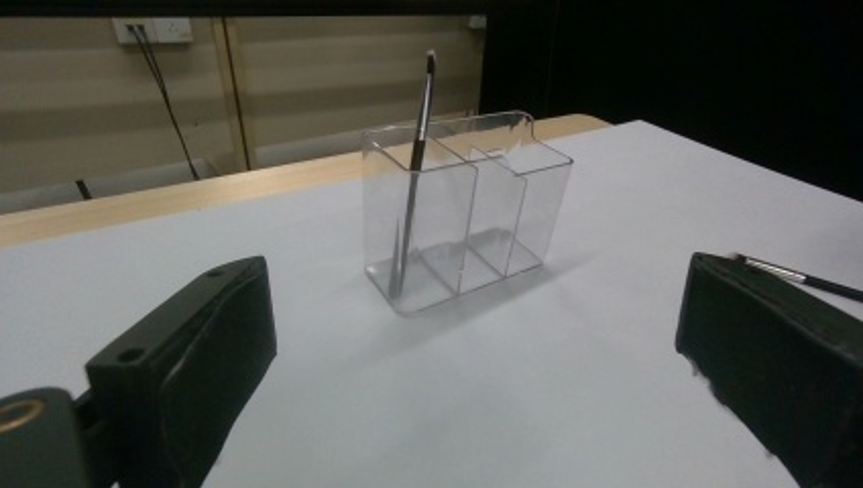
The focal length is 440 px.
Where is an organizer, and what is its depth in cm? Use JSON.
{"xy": [479, 204], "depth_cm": 25.8}
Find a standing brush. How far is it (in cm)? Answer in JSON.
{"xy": [414, 177], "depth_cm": 22.2}
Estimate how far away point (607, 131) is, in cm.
60.3
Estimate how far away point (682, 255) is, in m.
0.362
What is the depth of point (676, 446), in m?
0.219
